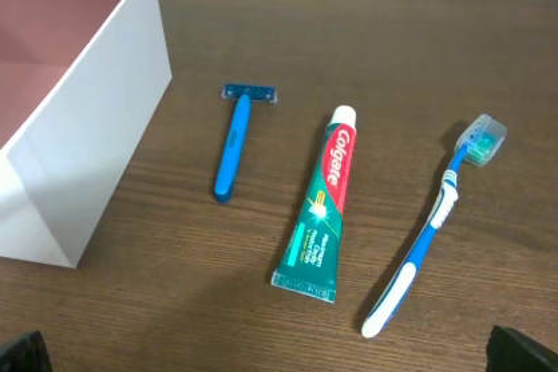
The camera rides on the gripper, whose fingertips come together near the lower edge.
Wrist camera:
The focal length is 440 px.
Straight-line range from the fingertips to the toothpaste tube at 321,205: 0.166 m.
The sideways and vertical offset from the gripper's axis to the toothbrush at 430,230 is 0.099 m to the right and 0.051 m down.
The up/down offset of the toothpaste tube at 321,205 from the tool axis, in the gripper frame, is 0.039 m down.
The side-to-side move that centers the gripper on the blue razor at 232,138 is 0.019 m to the left.
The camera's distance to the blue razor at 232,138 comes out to 0.298 m.
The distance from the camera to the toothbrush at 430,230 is 0.251 m.
